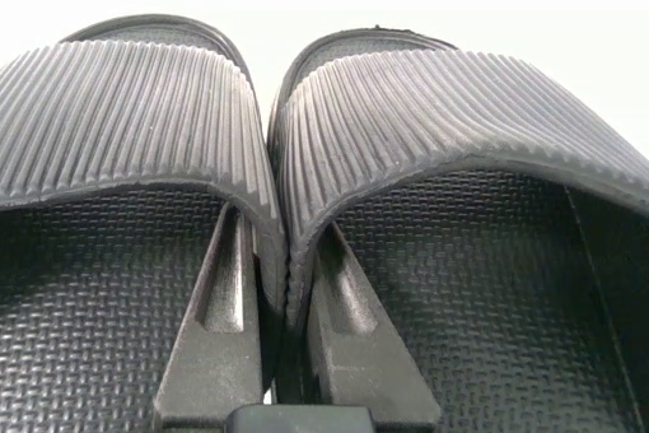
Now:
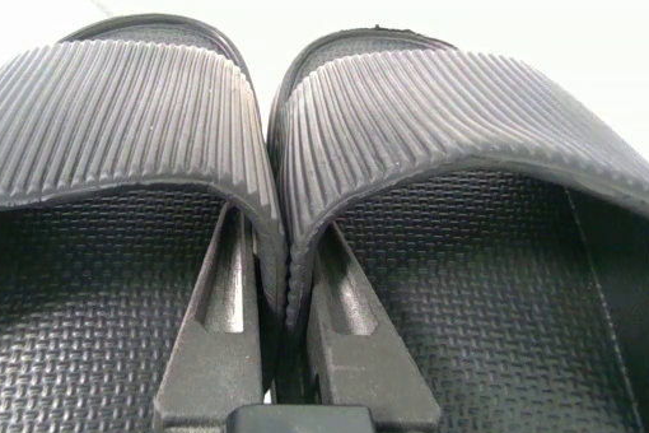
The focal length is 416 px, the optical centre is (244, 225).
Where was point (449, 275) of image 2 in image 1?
moved
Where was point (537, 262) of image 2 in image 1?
moved
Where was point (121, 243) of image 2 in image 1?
moved
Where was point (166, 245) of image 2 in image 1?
moved
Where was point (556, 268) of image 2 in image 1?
moved
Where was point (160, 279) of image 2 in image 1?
moved
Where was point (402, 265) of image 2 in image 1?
moved
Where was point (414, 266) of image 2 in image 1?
moved
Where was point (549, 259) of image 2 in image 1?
moved
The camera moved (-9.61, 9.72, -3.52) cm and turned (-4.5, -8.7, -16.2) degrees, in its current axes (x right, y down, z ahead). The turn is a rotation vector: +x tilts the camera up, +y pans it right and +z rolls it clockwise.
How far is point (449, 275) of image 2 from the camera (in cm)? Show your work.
In image 1: it moved, so can't triangulate
Depth ~ 11.0 cm
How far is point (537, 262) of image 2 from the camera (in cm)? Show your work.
In image 1: it moved, so can't triangulate
Depth ~ 11.1 cm
